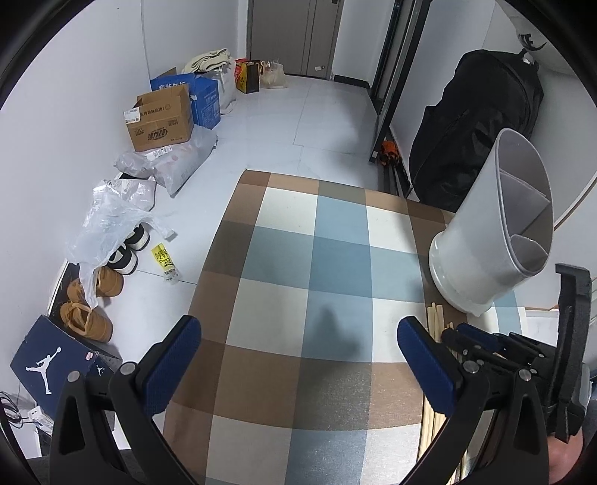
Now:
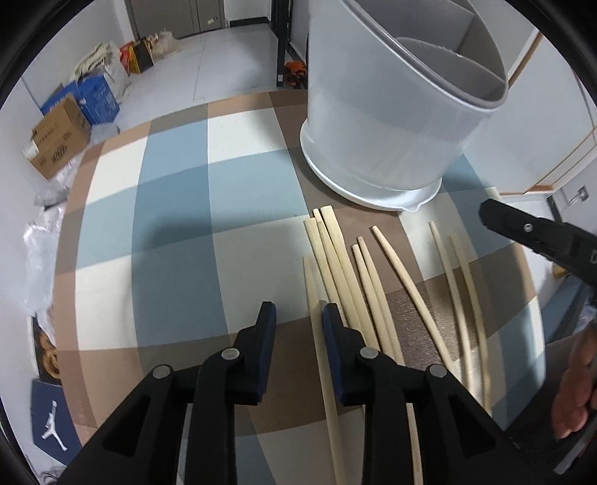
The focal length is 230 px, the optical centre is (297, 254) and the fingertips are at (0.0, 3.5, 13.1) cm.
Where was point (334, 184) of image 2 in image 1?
[444, 289]
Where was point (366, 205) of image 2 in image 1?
[453, 305]
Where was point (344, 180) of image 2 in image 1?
[449, 288]
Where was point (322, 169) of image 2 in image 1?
[439, 278]
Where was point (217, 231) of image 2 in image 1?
[375, 297]
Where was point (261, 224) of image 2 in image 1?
[401, 301]
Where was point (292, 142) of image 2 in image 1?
[422, 251]
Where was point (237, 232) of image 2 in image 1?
[386, 302]
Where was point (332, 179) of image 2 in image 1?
[443, 285]
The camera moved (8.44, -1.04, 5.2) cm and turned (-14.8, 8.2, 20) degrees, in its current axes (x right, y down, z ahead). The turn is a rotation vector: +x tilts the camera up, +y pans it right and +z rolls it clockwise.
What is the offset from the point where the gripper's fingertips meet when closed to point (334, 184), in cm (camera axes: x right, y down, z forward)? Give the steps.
Same point in image 1: (444, 289)
Lens distortion: too large to triangulate
Depth by eye ≈ 14.2 cm
Right of the camera ≈ 2.4 cm
Down from the camera ≈ -4.5 cm
Offset = (right, down, depth) - fingertips = (2.4, -4.5, 14.2) - (0.0, 3.5, 13.1) = (2.4, -8.0, 1.1) cm
Would closing now pinch that exact spot? no
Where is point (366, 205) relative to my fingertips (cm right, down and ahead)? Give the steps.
Same point in image 1: (453, 305)
Lens distortion: too large to triangulate
Depth by eye ≈ 14.3 cm
Right of the camera ≈ 4.5 cm
Down from the camera ≈ -3.2 cm
Offset = (right, down, depth) - fingertips = (4.5, -3.2, 14.3) - (0.0, 3.5, 13.1) = (4.5, -6.7, 1.2) cm
Would closing now pinch that exact spot? no
